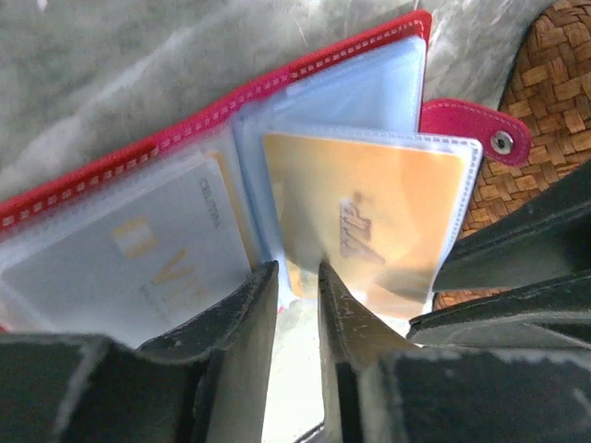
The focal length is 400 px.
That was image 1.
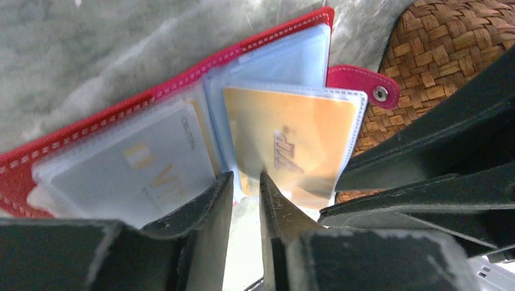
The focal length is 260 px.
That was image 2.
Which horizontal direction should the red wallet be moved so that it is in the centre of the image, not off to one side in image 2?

left

